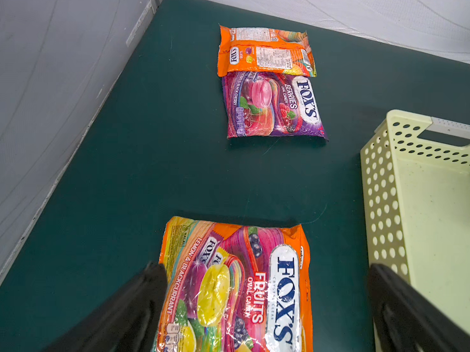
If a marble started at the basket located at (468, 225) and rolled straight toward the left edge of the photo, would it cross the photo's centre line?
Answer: Yes.
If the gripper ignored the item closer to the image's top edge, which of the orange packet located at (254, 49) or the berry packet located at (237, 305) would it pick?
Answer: The berry packet.
